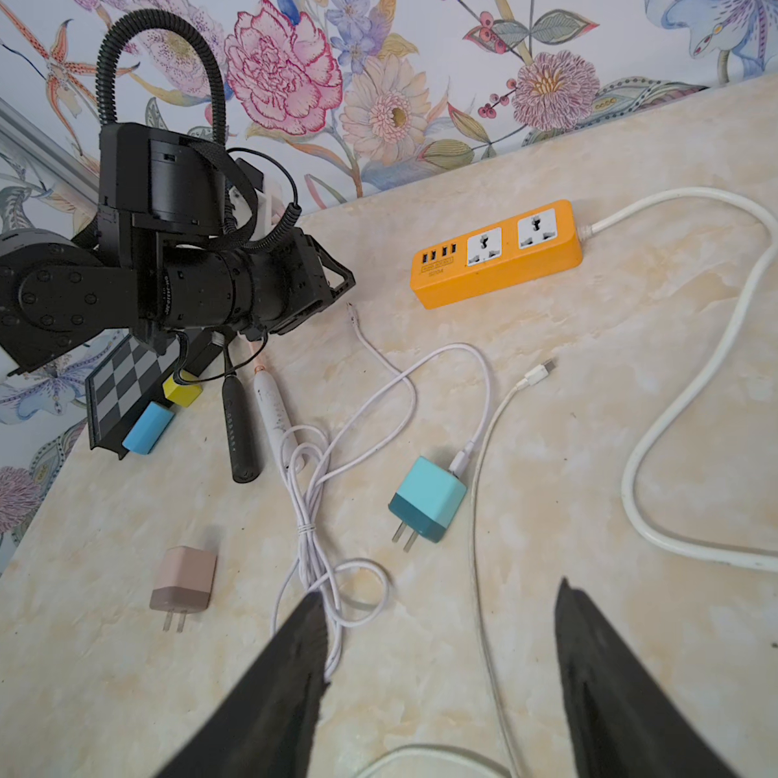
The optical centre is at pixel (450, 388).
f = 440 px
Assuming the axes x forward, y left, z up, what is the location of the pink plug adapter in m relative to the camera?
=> [0.386, 0.227, -0.162]
